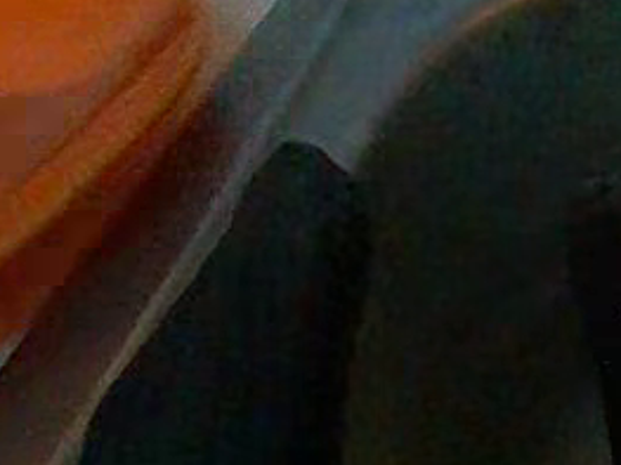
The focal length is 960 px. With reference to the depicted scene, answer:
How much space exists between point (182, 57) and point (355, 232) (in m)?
0.12

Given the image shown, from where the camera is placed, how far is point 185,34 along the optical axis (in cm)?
21.2

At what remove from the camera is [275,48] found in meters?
0.22

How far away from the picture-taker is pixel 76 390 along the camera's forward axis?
139 mm

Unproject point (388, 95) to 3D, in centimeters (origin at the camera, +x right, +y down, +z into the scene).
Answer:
(1.7, -2.9, 20.0)

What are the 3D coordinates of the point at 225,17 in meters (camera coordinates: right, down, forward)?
(-0.021, -0.054, 0.238)

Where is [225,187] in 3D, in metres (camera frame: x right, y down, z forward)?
(-0.015, -0.008, 0.172)

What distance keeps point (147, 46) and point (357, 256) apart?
126 millimetres

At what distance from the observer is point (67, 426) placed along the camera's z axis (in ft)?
0.44

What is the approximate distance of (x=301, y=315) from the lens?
0.07m

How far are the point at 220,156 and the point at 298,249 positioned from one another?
0.325ft

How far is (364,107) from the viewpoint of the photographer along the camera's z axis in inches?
7.66

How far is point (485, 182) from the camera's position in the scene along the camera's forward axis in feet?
0.73

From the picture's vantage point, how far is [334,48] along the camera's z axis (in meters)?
0.21

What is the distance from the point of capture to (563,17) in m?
0.23
